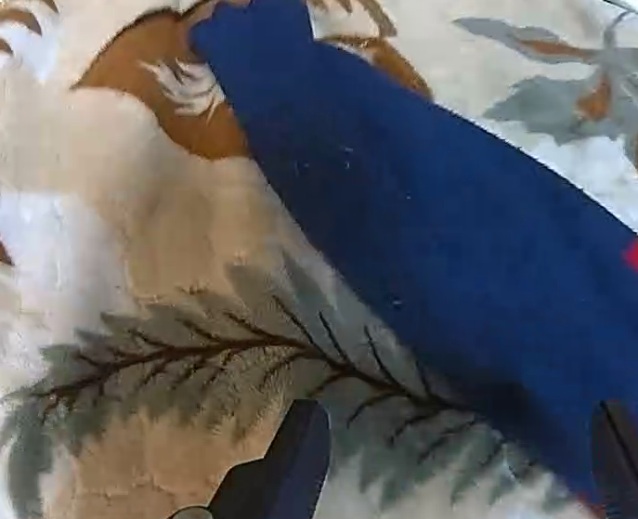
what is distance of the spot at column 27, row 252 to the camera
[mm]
174mm
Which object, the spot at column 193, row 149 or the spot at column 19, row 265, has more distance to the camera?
the spot at column 193, row 149
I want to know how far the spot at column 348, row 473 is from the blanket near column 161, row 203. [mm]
105mm
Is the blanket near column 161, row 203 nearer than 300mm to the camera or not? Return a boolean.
true
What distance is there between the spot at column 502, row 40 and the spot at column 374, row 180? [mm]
121mm
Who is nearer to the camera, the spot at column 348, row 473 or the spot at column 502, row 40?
the spot at column 348, row 473
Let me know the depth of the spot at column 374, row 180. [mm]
189mm
